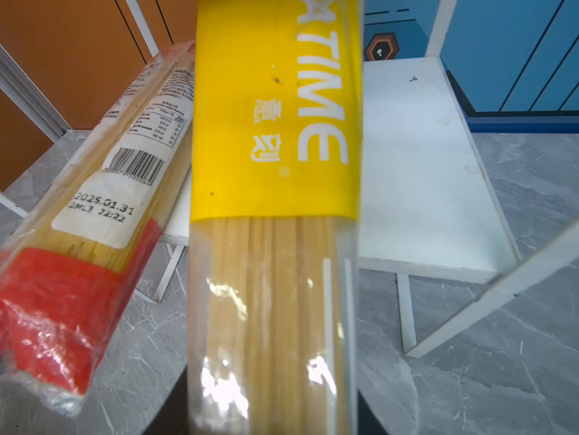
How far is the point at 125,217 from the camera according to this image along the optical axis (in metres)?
0.121

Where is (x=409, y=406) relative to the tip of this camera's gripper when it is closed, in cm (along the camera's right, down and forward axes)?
(10.9, 10.3, 12.5)

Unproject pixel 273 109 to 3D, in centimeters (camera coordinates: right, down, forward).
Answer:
(-0.6, -3.6, 8.7)

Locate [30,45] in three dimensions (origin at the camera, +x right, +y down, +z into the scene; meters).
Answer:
(-0.520, -0.321, 0.440)

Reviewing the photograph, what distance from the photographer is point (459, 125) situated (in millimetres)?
173

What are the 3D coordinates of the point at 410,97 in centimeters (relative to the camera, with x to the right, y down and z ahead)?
(9.4, -8.8, 19.7)

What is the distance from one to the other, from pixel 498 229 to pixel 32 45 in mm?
764

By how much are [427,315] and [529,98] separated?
1.170ft

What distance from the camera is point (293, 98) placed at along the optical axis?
88mm

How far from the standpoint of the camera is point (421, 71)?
0.709ft

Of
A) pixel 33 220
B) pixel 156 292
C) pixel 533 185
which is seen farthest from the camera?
pixel 533 185

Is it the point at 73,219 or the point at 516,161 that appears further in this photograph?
the point at 516,161

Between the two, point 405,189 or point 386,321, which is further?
point 386,321

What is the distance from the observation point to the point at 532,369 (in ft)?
0.756

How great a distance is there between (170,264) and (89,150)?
0.206 metres

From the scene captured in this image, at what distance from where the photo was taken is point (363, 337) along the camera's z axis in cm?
25.3

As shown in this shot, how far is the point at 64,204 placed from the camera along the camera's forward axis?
0.378 ft

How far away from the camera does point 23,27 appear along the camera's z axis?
1.355ft

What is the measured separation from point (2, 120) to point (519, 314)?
3.062ft

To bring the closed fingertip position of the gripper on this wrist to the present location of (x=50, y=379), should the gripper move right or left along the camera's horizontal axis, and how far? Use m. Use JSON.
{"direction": "left", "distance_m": 0.087}

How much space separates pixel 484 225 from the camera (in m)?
0.128

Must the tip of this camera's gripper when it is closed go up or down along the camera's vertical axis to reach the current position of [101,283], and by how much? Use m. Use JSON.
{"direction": "up", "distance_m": 0.021}

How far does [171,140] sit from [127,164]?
33mm

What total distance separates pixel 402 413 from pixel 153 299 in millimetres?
284

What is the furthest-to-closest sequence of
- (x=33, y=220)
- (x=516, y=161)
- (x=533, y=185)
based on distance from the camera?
(x=516, y=161) > (x=533, y=185) > (x=33, y=220)

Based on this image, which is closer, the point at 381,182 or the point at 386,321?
the point at 381,182

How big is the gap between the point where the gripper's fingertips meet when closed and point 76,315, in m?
0.084
